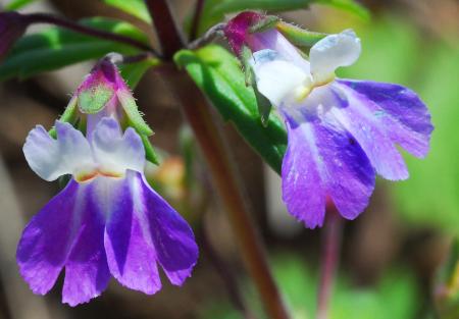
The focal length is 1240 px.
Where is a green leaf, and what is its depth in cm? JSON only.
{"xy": [235, 99], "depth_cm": 10.8}
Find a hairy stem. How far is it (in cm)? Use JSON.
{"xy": [84, 30], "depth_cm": 11.3}
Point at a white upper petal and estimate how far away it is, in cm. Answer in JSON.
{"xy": [58, 152], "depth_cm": 9.7}
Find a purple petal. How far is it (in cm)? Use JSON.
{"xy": [87, 253], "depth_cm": 9.8}
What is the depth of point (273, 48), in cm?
10.0
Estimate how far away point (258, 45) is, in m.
0.100
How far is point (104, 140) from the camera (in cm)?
9.6
